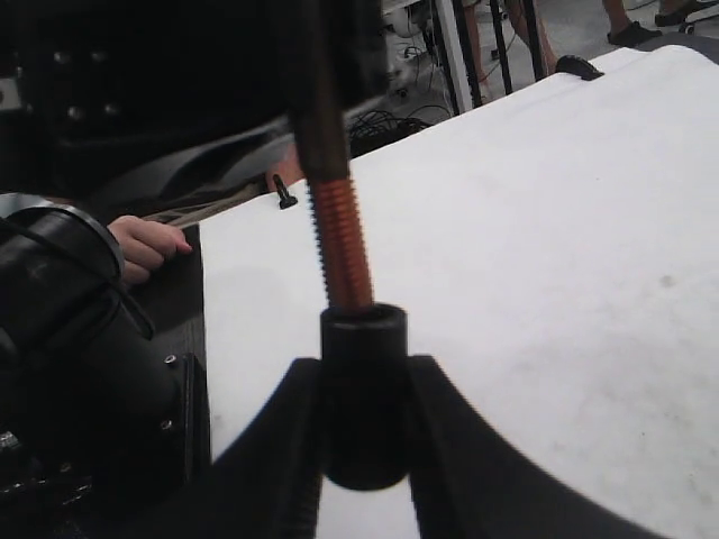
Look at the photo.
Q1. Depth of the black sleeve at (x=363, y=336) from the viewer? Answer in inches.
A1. 4.1in

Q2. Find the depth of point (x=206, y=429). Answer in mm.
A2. 388mm

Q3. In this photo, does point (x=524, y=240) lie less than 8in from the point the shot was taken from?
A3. no

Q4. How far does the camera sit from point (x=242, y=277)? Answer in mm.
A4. 551mm

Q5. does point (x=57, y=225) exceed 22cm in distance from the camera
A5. yes

